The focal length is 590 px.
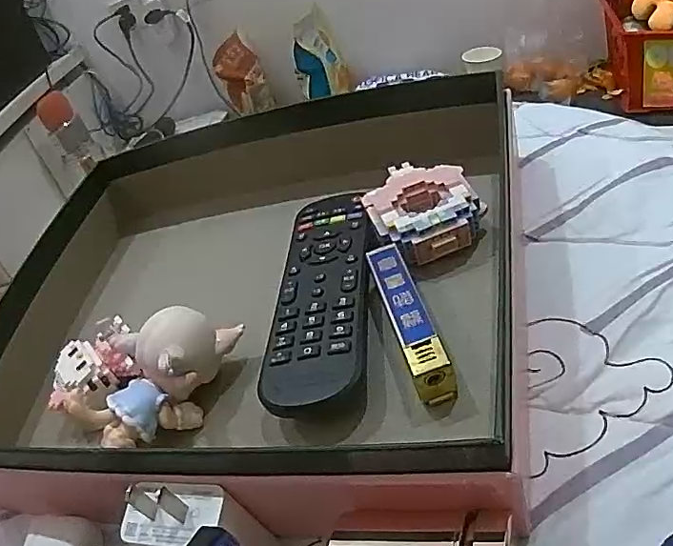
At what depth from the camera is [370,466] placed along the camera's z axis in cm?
15.6

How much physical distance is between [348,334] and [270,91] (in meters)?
1.100

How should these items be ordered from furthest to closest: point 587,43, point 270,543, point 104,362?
point 587,43 > point 104,362 > point 270,543

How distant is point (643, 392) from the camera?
194 mm

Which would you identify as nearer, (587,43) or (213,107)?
(587,43)

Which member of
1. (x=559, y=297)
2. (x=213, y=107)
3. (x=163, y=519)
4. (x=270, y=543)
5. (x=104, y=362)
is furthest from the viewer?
(x=213, y=107)

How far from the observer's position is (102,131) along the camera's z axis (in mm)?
1333

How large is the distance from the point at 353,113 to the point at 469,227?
0.114m

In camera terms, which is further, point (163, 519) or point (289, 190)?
point (289, 190)

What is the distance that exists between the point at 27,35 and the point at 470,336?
1.317 m

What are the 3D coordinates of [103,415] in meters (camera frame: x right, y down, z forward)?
(-0.112, 0.062, 0.257)

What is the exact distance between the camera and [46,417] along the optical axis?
0.987 feet

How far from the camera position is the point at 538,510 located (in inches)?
6.95

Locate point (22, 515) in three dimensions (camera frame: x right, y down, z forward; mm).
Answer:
(-169, 114, 255)

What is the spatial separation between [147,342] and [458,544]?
16.3 centimetres

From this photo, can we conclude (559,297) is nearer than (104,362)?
Yes

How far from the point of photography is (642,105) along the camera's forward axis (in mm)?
895

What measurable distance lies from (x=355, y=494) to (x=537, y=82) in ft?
3.364

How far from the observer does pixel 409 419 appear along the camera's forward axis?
0.722 feet

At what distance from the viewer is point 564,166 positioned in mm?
312

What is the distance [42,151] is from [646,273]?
3.977 ft

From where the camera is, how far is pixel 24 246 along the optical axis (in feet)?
3.537

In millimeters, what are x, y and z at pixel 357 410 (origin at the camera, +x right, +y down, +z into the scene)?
(8, 55, 231)
